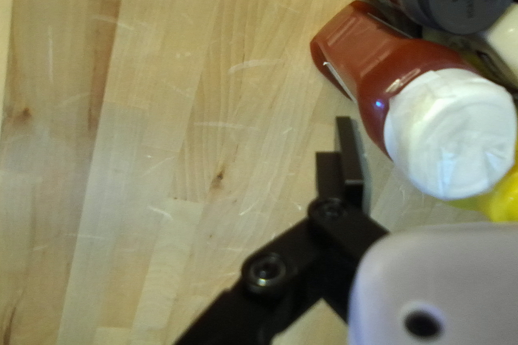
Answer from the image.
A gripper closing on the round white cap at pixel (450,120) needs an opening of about 53 millimeters.
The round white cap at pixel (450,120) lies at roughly 161 millimeters from the camera.
